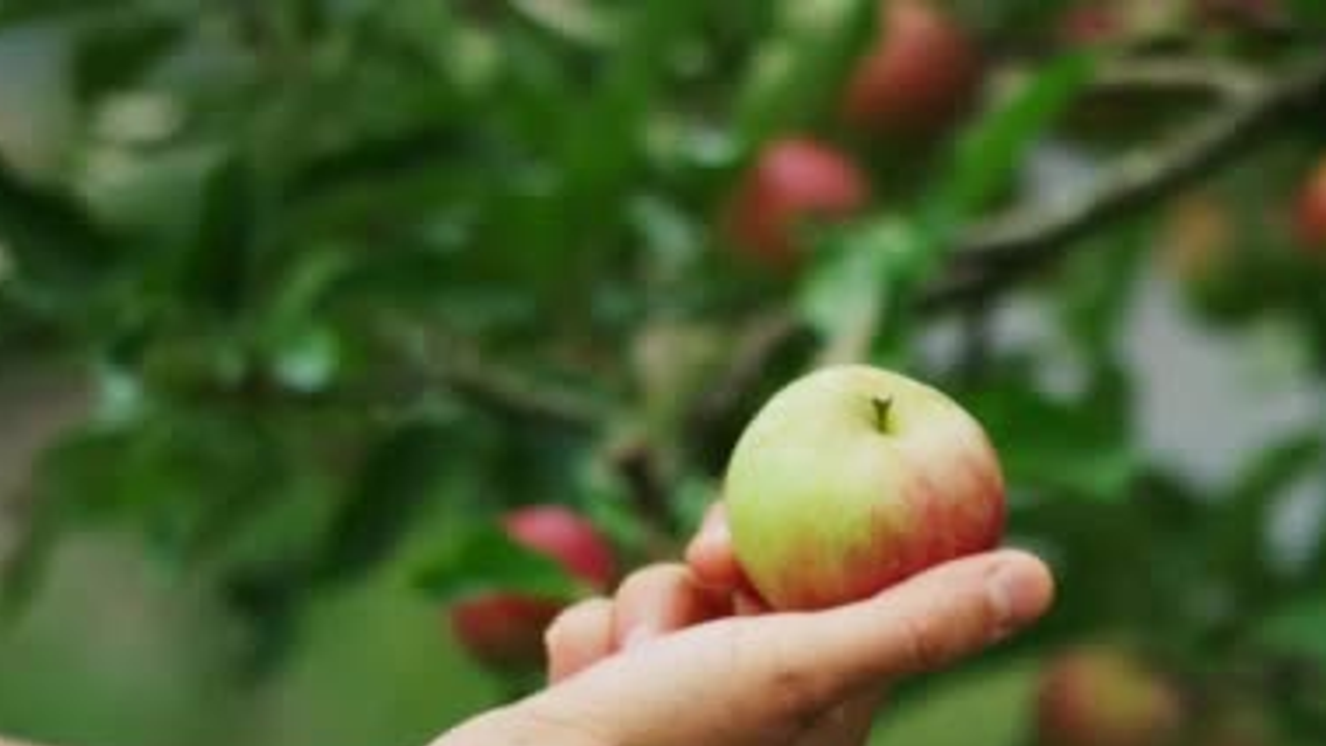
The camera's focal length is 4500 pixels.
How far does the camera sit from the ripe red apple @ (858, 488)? 42.1 inches.
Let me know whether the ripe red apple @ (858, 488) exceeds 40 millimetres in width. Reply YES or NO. YES.
